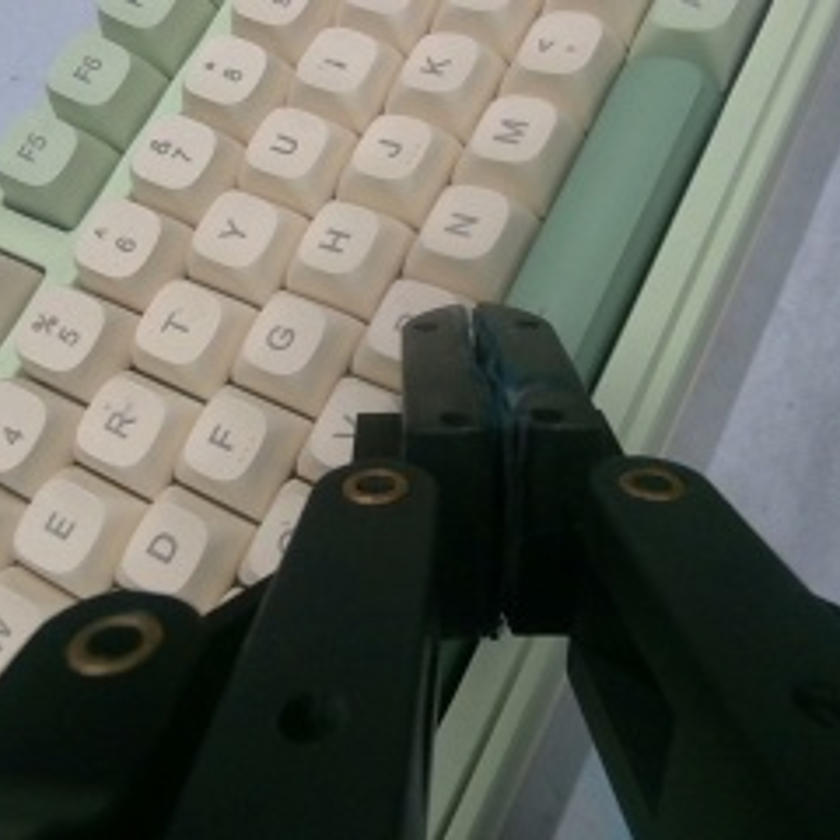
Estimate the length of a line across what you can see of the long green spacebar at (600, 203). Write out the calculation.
Real span ≈ 1.7 cm
Edges: (565, 186), (659, 233)
Span in the image = √((659 - 565)² + (233 - 186)²) = 105 px
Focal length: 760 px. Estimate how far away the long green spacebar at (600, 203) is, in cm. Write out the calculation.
Distance from the camera = focal length × real span / span in the image = 760 × 1.7 / 105 = 12.3 cm
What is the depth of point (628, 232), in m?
0.117
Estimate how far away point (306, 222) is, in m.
0.134
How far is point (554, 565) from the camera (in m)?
0.085
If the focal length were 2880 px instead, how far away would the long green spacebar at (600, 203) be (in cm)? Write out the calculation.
Distance from the camera = focal length × real span / span in the image = 2880 × 1.7 / 105 = 46.6 cm
